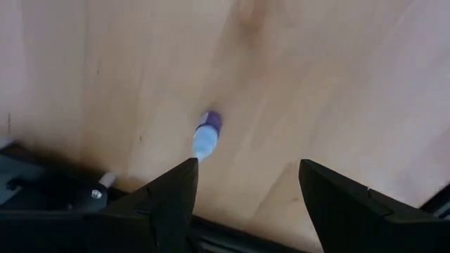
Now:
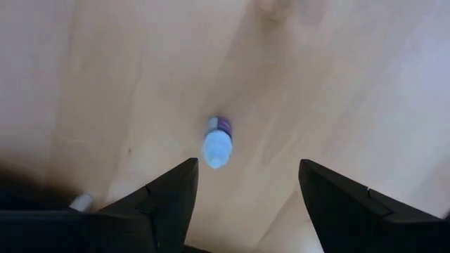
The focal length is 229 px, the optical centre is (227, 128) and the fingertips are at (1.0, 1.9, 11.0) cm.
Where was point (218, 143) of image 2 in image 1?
[205, 136]
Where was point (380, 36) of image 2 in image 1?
[355, 40]
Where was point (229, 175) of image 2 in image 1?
[222, 159]
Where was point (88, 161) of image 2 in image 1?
[111, 147]
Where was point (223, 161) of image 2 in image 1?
[208, 153]
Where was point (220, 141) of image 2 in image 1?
[207, 134]
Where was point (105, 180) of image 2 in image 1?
[125, 161]
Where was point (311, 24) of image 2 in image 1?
[287, 31]
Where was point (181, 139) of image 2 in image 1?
[181, 128]
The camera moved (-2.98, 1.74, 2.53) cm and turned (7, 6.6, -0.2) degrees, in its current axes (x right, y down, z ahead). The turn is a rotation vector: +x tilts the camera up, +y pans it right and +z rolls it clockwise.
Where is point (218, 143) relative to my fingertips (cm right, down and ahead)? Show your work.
Match in image 1: (205, 136)
Lens distortion: small
Corrected for the turn = (205, 136) rotated by (-7, -6.6, 0.2) degrees = (177, 165)
Disparity in x = 177 - 218 = -41 px
Pixels from centre = 177 - 227 = -50 px
Depth = (focal length * move right - pixels from centre * move ahead) / disparity = (229 * (-2.98) - (-50) * 2.53) / (-41) = (-682.42 - (-126.5)) / (-41) = -555.92 / (-41) = 13.6 cm
Right of the camera = (x - centre x) * depth / focal length = (218 - 227) * 13.6 / 229 = -0.5 cm
Down from the camera = (y - centre y) * depth / focal length = (143 - 128) * 13.6 / 229 = 0.9 cm
Offset = (right, down, depth) - fingertips = (-0.5, 0.9, 13.6) - (1.0, 1.9, 11.0) = (-1.5, -1.0, 2.6) cm
Between the fingers? no
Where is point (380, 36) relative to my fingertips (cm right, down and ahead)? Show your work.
Match in image 1: (355, 40)
Lens distortion: small
Corrected for the turn = (355, 40) rotated by (-7, -6.6, 0.2) degrees = (319, 75)
Disparity in x = 319 - 380 = -61 px
Pixels from centre = 319 - 227 = 92 px
Depth = (focal length * move right - pixels from centre * move ahead) / disparity = (229 * (-2.98) - 92 * 2.53) / (-61) = (-682.42 - 232.76) / (-61) = -915.18 / (-61) = 15.0 cm
Right of the camera: about 10.2 cm
Down from the camera: about -6.2 cm
Offset = (right, down, depth) - fingertips = (10.2, -6.2, 15.0) - (1.0, 1.9, 11.0) = (9.2, -8.1, 4.0) cm
Between the fingers? no
